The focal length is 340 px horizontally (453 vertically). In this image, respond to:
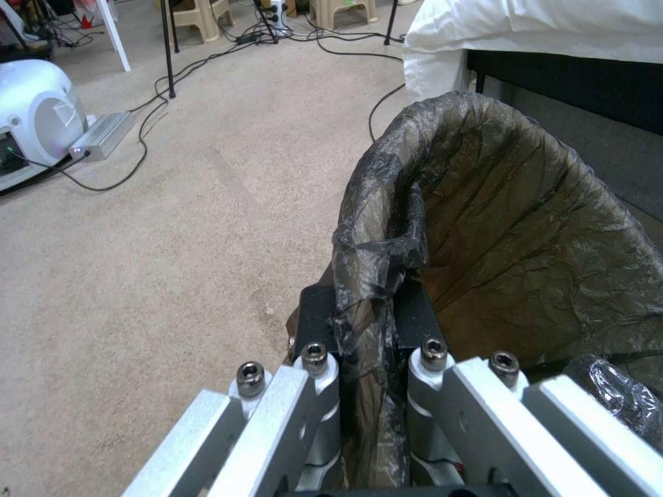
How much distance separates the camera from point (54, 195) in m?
1.115

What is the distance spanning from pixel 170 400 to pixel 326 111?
0.968m

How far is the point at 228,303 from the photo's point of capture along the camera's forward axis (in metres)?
0.761

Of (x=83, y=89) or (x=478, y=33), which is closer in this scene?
(x=478, y=33)

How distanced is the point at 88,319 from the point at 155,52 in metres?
1.643

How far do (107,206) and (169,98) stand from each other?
653mm

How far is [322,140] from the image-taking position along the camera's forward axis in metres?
1.173

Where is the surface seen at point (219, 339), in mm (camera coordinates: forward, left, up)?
(705, 233, -138)

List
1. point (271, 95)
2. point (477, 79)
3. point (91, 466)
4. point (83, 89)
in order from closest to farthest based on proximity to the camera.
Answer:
point (91, 466) < point (477, 79) < point (271, 95) < point (83, 89)

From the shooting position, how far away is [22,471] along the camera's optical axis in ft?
1.866

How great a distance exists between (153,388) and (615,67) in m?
1.032

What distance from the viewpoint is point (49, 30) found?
224.8 cm

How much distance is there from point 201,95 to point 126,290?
93.5cm

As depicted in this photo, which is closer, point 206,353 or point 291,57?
point 206,353

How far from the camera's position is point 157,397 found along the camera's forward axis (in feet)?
2.081

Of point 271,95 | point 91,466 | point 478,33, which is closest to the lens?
point 91,466

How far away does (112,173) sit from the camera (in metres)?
1.166

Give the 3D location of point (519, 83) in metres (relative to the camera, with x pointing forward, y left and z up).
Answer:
(0.843, -0.479, 0.322)

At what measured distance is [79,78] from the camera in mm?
1814

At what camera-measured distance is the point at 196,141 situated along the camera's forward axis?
1.257 meters

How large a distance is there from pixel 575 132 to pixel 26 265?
1.485 m

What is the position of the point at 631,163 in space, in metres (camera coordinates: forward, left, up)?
(0.782, -0.710, 0.157)

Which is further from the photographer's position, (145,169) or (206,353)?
(145,169)
